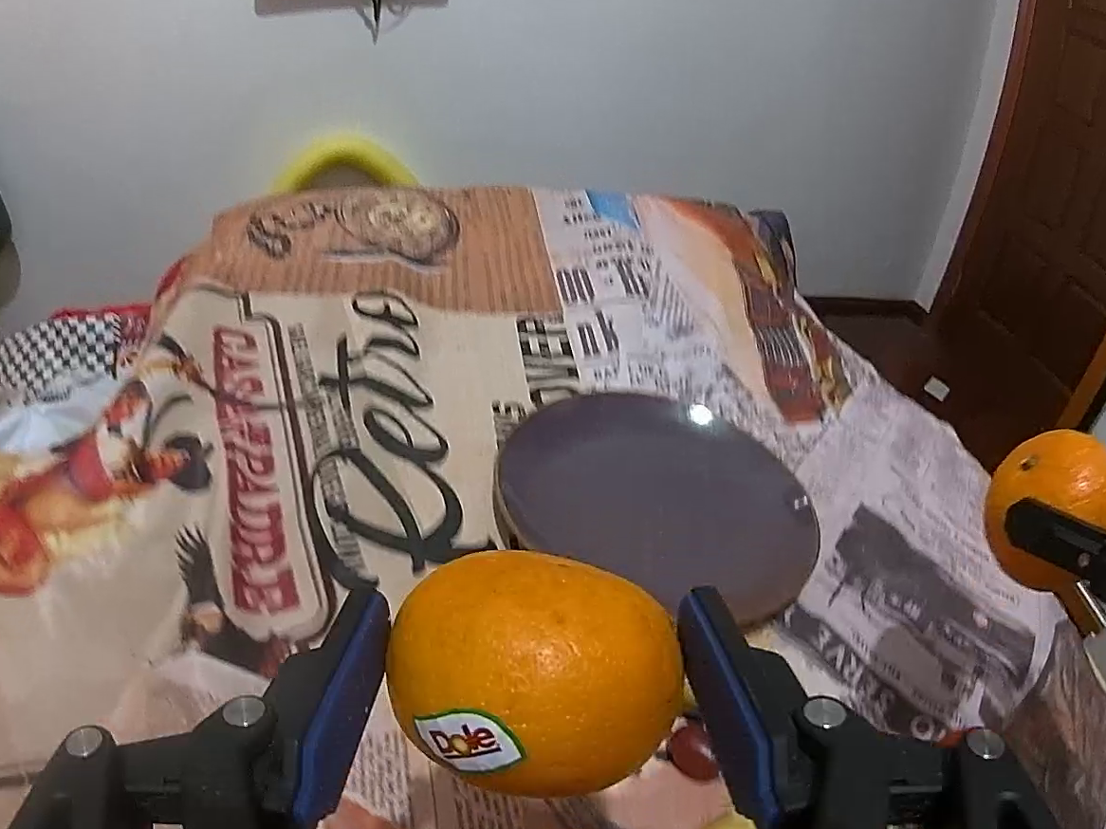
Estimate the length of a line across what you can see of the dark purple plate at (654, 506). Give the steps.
True size ≈ 19.3 cm
Opposite edges: (512, 432), (813, 569)
Size in the image = sqrt((813 - 512)^2 + (569 - 432)^2) = 331 px
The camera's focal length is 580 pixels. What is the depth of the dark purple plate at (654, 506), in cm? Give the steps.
Depth = focal length * true size / size in the image = 580 * 19.3 / 331 = 33.8 cm
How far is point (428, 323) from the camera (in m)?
0.46
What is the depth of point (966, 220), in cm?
159.7
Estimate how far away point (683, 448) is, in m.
0.38
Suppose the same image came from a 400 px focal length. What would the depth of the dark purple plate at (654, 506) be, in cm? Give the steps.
Depth = focal length * true size / size in the image = 400 * 19.3 / 331 = 23.3 cm
